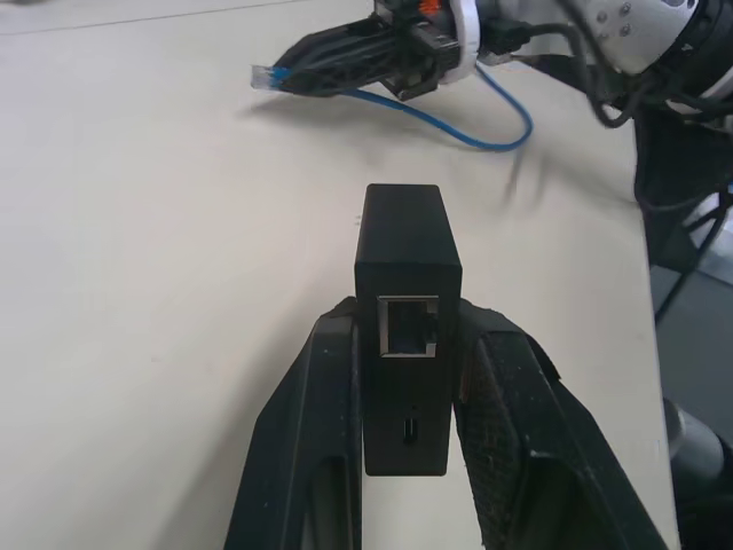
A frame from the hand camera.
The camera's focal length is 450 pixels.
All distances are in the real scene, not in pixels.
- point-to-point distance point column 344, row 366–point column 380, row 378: 18 mm.
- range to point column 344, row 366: 70 mm.
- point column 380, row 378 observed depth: 86 mm.
